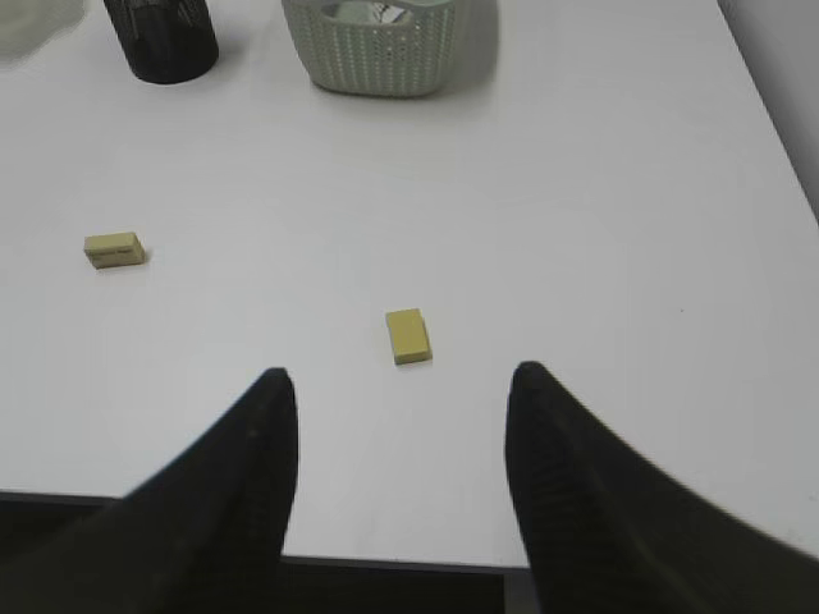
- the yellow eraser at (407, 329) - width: 2.1cm
